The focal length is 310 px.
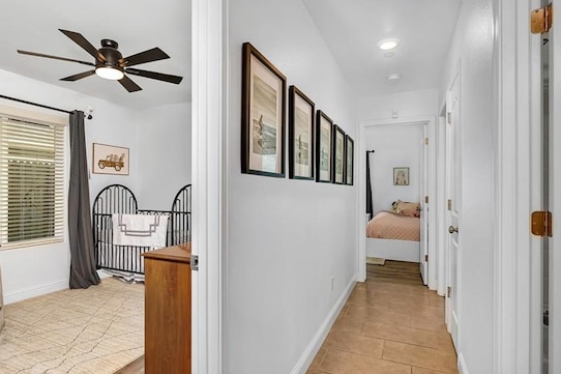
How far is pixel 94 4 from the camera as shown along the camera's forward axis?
216 cm

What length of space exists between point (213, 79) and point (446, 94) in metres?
2.59

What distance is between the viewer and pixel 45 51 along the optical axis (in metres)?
2.82

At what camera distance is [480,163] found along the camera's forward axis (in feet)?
5.44

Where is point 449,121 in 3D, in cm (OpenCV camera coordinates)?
(149, -58, 281)

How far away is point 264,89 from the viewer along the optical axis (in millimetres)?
1536

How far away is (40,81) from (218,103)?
369 centimetres

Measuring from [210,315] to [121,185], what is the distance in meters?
4.17

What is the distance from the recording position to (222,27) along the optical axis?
1161 mm

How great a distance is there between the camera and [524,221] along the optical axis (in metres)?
1.19

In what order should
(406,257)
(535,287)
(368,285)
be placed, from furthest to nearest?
(406,257) → (368,285) → (535,287)

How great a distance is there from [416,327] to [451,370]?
2.14 ft

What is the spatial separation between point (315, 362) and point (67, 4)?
313cm

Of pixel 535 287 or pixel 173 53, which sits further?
pixel 173 53

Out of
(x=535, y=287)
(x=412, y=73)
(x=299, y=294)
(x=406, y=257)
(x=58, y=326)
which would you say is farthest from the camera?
(x=406, y=257)

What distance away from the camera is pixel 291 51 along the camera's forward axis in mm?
1927

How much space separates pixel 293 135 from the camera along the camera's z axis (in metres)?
1.90

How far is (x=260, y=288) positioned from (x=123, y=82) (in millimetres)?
2372

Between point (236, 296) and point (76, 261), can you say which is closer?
point (236, 296)

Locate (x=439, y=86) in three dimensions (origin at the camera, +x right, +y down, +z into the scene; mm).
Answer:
(1877, -1196, 3758)

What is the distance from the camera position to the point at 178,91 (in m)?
4.24

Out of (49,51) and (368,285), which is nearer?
(49,51)

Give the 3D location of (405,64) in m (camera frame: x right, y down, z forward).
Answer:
(1.28, -1.26, 3.24)
